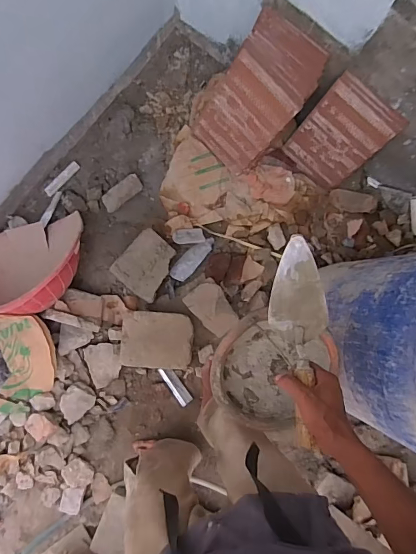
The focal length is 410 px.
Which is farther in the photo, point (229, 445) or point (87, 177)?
point (87, 177)

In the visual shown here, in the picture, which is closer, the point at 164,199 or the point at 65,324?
the point at 65,324

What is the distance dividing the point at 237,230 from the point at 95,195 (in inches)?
22.31

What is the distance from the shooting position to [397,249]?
155.0 cm

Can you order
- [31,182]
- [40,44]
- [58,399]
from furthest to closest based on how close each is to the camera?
1. [31,182]
2. [58,399]
3. [40,44]

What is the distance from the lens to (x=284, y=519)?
0.541 metres

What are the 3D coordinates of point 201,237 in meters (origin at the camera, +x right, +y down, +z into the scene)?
(-0.030, -0.149, 1.565)

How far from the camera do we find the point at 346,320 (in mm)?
1002

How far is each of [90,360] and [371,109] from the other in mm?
1251

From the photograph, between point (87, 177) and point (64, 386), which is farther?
point (87, 177)

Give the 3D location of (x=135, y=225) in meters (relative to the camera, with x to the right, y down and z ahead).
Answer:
(-0.285, -0.199, 1.584)

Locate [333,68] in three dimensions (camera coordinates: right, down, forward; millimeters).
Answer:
(378, -630, 1284)

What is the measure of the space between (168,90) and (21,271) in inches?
36.10

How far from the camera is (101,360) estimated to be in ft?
4.732

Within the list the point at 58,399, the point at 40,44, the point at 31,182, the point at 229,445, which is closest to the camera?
the point at 229,445

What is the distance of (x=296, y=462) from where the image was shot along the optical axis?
1.498 meters

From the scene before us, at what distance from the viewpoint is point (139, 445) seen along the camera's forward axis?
142.2 centimetres

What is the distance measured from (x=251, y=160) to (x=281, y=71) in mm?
330

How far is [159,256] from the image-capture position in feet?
4.851

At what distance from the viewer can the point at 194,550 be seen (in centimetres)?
53.5

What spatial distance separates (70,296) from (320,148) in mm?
1048

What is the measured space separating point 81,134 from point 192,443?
1.233 meters

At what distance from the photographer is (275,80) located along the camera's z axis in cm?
128.1
